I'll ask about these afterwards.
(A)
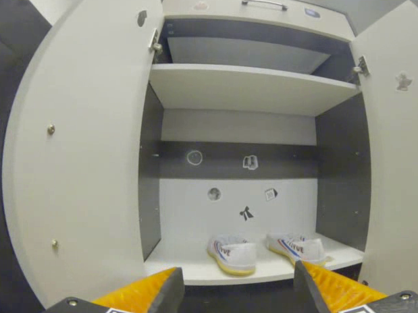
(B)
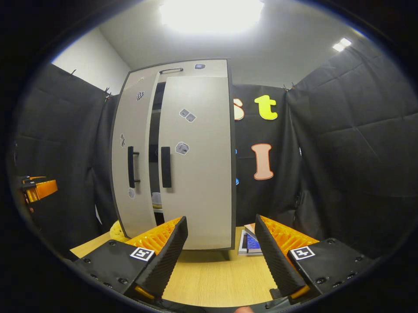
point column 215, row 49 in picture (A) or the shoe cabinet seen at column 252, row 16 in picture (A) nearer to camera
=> shoe cabinet seen at column 252, row 16 in picture (A)
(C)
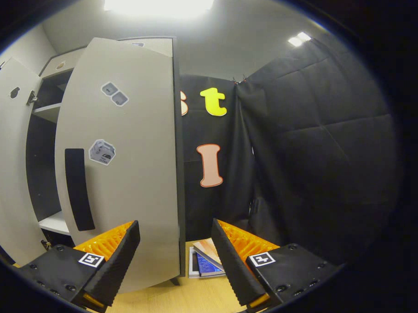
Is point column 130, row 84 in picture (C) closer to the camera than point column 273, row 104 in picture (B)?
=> yes
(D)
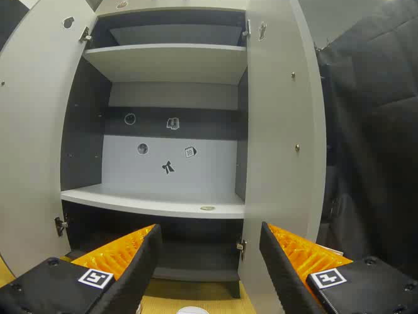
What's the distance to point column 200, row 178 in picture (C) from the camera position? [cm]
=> 96.8
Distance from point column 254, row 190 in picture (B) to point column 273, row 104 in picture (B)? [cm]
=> 91.5
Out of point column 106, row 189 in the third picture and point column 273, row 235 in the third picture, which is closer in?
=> point column 106, row 189 in the third picture
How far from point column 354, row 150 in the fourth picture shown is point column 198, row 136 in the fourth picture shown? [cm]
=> 81.7
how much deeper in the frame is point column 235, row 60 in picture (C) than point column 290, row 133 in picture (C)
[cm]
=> 40.7
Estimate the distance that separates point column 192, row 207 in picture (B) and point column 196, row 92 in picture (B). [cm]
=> 47.5
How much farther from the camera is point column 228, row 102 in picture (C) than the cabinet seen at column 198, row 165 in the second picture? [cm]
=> 69.3
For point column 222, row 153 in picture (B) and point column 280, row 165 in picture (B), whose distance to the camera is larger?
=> point column 280, row 165 in picture (B)
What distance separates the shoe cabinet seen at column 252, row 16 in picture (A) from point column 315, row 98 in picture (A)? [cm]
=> 30.8
